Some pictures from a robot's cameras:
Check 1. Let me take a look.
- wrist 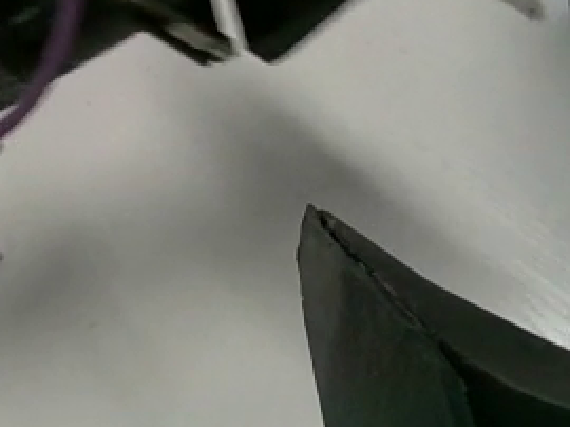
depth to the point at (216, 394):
48.1 cm
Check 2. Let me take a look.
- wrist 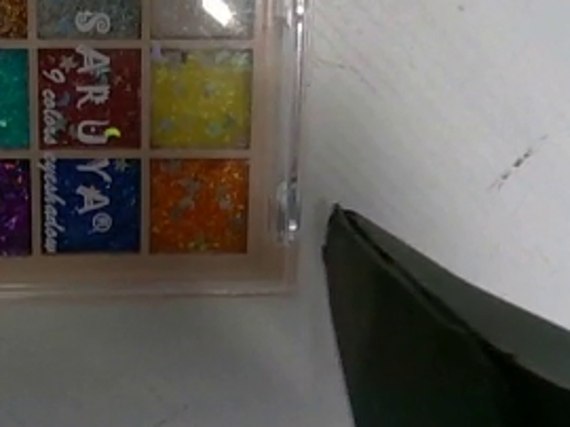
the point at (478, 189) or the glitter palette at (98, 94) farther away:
The point at (478, 189)
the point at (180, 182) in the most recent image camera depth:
14.4 cm
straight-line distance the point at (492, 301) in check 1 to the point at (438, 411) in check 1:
38.0 cm
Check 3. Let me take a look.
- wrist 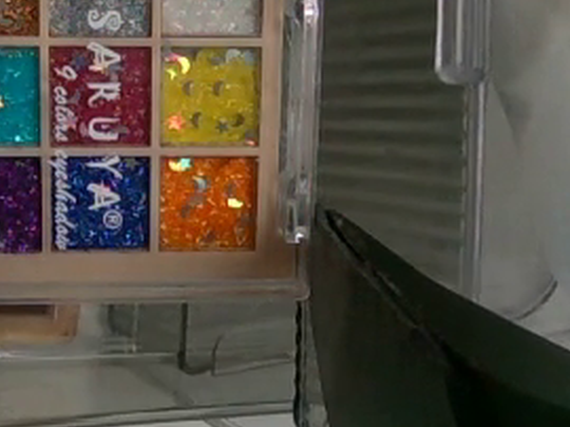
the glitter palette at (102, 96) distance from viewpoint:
14.1 cm
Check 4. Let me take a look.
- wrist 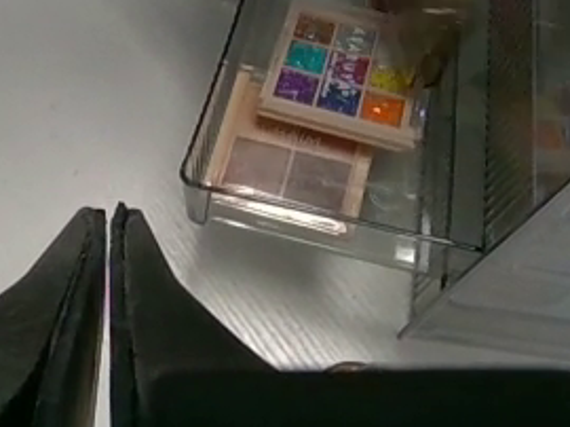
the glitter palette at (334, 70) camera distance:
38.1 cm
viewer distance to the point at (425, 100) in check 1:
51.7 cm
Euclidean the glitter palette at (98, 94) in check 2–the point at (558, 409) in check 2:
8.7 cm
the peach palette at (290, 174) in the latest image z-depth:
37.1 cm
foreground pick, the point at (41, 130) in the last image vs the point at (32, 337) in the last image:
The point at (32, 337) in the last image
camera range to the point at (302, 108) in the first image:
54.2 cm
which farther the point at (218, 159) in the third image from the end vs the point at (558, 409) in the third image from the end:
The point at (218, 159) in the third image from the end
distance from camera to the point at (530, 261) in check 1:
45.9 cm
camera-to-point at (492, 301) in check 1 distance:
45.6 cm
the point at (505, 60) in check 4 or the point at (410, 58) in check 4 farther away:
The point at (410, 58) in check 4
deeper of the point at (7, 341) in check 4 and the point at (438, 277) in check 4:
The point at (438, 277) in check 4
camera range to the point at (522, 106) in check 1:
49.5 cm
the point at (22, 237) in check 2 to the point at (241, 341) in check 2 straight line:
4.6 cm
